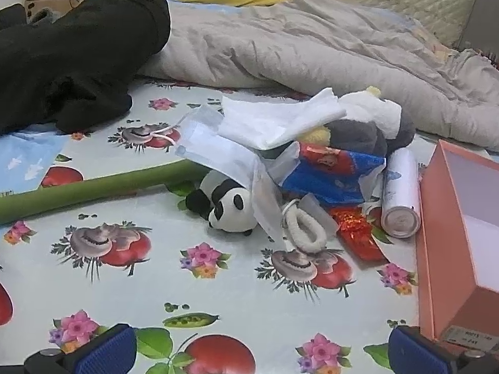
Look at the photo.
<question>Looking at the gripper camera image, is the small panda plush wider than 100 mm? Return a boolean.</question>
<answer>false</answer>
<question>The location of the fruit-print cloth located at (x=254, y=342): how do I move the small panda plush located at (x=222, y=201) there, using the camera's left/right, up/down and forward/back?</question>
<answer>right: 40 mm, then down: 150 mm, then back: 86 mm</answer>
